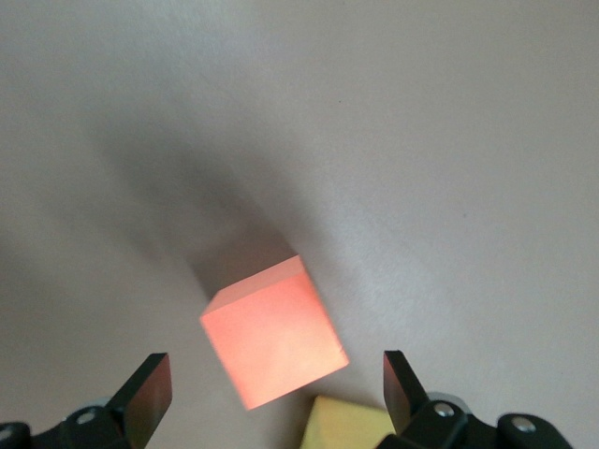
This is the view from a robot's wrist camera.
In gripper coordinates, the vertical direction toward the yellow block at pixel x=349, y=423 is down.
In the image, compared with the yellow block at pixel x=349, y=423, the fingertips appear higher.
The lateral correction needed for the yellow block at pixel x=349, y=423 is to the right.
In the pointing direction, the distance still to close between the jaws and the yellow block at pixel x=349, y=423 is 6.8 centimeters.
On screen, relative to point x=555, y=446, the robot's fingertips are higher.
